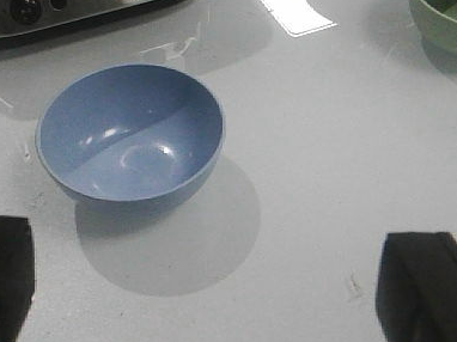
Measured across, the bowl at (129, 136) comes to 13.1 cm.
